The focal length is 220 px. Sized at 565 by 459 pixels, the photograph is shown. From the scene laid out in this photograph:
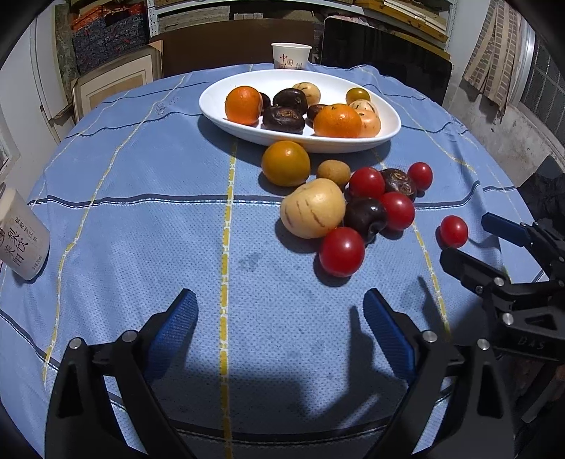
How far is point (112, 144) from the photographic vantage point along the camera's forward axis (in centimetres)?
21.5

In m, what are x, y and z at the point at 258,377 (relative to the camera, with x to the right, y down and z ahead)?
(-0.011, 0.079, 0.099)

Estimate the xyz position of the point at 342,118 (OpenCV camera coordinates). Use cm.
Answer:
(5.7, -10.3, 17.1)

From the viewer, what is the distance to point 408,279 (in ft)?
0.447

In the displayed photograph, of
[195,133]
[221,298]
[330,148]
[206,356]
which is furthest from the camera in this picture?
[195,133]

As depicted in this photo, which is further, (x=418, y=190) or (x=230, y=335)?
(x=418, y=190)

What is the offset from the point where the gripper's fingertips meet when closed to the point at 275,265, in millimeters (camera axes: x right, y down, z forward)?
(-2, -14, 8)

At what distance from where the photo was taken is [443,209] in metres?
0.180

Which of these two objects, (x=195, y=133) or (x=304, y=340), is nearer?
(x=304, y=340)

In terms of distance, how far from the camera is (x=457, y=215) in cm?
17.8

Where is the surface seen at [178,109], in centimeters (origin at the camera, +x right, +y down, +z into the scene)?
(-15.3, -18.8, 26.6)

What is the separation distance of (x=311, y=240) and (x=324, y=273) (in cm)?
2.6

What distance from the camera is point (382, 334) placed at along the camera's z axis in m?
0.084

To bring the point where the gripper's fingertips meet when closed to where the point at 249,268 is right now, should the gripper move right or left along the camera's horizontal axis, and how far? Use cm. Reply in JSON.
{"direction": "left", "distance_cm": 1.9}

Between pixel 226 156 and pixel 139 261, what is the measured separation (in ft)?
0.408

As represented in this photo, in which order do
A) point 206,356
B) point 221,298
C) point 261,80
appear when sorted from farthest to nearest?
point 261,80 > point 221,298 > point 206,356

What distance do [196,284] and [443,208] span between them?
0.790 ft

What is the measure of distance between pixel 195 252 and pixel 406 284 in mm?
150

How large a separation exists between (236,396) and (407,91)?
2.199 feet

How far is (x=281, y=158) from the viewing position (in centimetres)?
15.2

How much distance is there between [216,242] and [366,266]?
10.5 centimetres

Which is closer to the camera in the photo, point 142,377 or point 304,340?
point 142,377

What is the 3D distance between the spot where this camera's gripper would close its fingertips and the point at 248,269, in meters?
0.023

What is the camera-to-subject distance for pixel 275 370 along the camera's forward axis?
0.102 m

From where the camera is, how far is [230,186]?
174 millimetres

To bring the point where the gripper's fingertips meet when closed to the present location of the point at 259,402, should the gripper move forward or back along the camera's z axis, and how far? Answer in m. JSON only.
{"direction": "back", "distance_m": 0.040}

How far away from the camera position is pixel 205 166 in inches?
7.38
